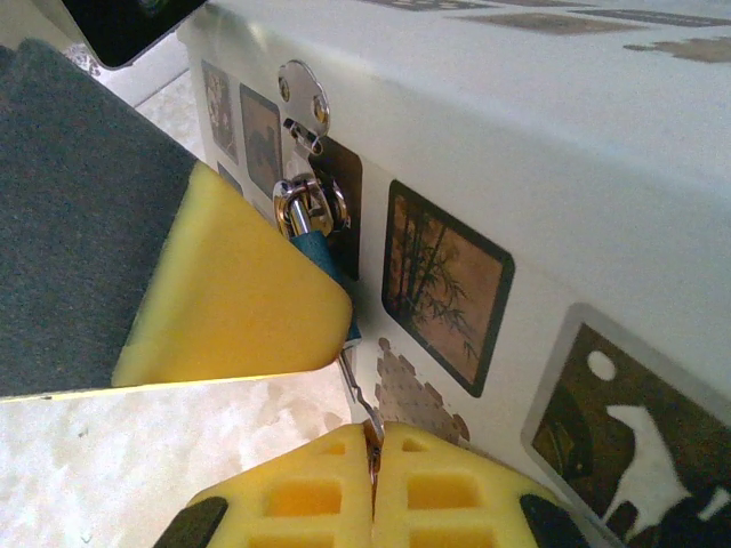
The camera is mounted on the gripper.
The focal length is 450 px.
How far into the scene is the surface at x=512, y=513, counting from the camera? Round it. Approx. 6 centimetres.
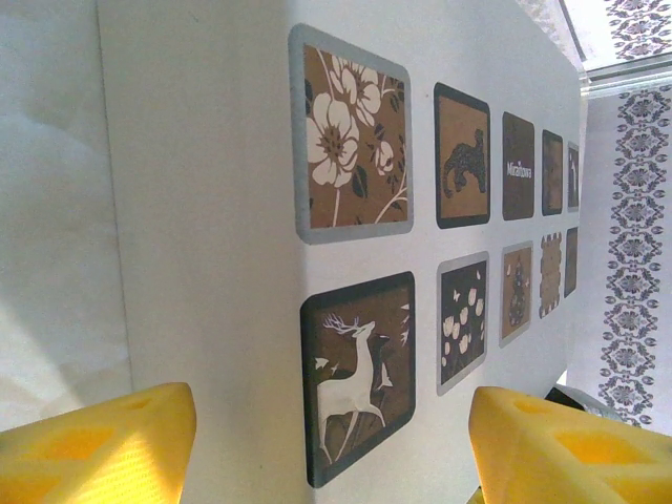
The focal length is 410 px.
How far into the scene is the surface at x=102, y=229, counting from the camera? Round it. Approx. 13 centimetres.
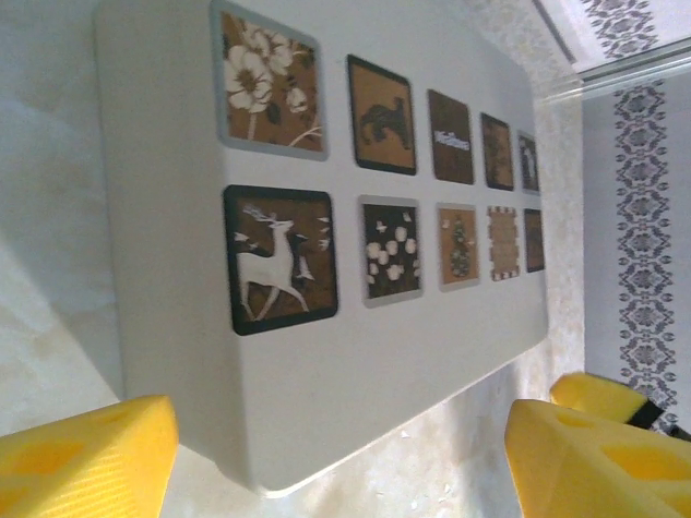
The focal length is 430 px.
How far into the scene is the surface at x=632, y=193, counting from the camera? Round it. Approx. 72 centimetres.
